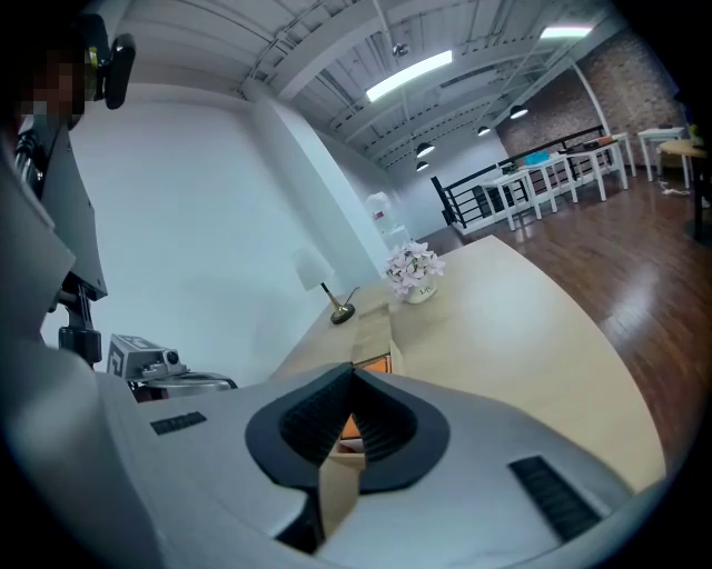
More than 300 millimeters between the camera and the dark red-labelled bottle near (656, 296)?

not in this picture

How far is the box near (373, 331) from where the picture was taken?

443 millimeters

